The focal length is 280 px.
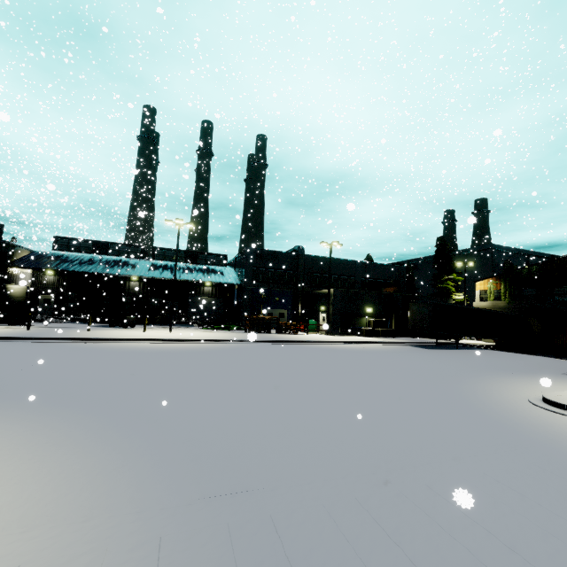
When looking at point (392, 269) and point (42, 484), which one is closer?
point (42, 484)

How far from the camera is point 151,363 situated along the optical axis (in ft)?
43.6

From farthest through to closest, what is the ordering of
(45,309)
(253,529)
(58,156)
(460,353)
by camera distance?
(45,309)
(460,353)
(58,156)
(253,529)

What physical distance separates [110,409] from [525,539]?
8.64 meters

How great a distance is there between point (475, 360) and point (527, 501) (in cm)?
1800

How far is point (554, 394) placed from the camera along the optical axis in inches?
406

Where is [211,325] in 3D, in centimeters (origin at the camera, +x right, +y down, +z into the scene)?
(-874, 509, 3431)

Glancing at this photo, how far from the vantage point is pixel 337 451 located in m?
5.88

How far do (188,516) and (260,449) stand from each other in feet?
6.88

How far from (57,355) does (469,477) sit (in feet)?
55.7

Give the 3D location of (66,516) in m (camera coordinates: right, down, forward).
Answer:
(-2.87, 3.10, 3.76)

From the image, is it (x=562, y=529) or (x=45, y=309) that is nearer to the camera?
(x=562, y=529)

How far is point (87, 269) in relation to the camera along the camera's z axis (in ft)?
103

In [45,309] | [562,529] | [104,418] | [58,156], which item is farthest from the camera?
[45,309]

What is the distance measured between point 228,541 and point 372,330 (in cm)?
2875

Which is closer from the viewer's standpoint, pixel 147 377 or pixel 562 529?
pixel 562 529

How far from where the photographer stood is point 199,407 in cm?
802

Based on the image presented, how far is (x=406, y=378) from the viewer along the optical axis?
12.9m

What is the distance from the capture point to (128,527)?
363 centimetres

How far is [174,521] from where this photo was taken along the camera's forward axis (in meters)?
3.77

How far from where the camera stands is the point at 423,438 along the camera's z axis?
6.71 m

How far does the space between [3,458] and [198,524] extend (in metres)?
4.07

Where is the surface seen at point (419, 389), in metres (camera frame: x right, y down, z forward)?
(5.37, 4.18, 11.20)
